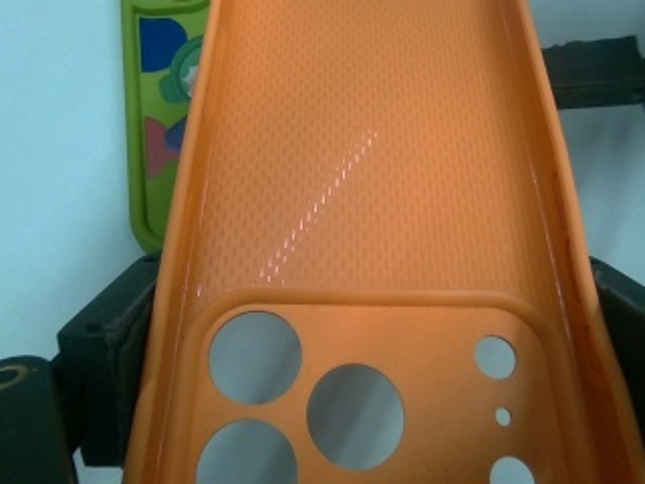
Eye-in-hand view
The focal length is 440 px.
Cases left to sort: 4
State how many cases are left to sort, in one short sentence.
There are 4 cases left to sort.

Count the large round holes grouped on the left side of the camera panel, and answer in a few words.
Three large holes

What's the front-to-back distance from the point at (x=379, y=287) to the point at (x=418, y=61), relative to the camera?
The gap is 2.5 centimetres.

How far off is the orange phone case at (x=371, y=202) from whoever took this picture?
It's about 8.9 centimetres away.

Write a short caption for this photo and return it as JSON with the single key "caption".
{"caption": "A phone case with camera cutouts held between dark gripper jaws above a pale surface"}

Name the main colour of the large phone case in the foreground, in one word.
Orange

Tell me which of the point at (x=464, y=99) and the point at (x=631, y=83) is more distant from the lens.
The point at (x=631, y=83) is farther.

